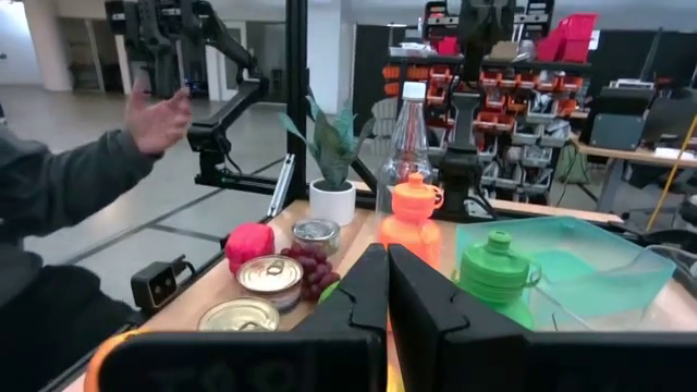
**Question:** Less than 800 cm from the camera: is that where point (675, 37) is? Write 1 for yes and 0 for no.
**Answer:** 1

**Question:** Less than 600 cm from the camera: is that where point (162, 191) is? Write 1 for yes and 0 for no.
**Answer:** 1

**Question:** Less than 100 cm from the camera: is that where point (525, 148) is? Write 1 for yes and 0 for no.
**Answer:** 0

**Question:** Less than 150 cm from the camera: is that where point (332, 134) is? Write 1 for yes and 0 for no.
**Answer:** 1

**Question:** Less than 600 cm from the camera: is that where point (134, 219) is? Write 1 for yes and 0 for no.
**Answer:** 1

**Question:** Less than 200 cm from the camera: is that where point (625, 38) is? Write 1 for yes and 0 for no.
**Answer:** 0

